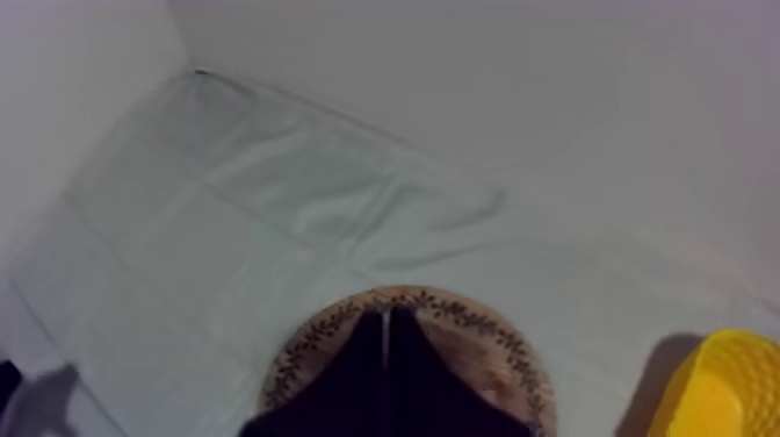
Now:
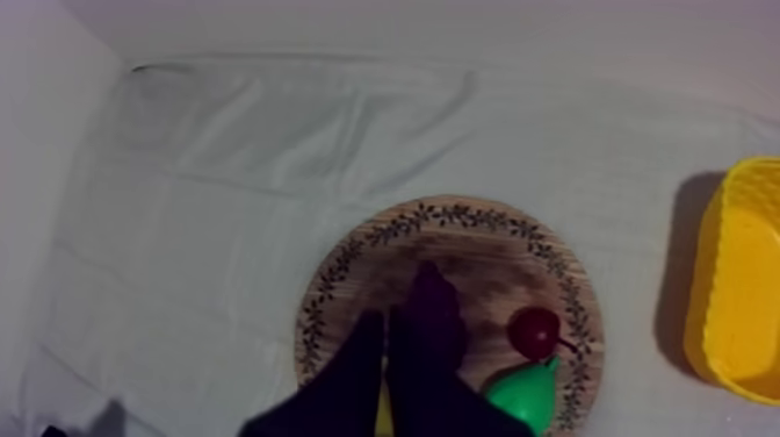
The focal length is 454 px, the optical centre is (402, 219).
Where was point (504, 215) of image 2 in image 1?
[495, 324]
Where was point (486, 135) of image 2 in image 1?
[500, 248]
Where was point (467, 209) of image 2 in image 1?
[463, 309]
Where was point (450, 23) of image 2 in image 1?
[500, 138]
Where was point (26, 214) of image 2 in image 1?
[49, 161]
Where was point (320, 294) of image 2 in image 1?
[306, 342]
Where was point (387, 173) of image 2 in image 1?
[400, 254]
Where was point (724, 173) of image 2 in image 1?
[704, 337]
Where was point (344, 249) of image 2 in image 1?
[341, 309]
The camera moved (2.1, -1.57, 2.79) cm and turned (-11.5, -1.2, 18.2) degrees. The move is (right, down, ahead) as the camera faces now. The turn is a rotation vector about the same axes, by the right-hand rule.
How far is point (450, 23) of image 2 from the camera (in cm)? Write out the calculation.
In image 1: (500, 138)
Lens distortion: too large to triangulate
Depth by eye ≈ 46.6 cm
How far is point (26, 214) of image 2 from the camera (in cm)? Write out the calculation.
In image 1: (49, 161)
Lens distortion: too large to triangulate
Depth by eye ≈ 53.8 cm
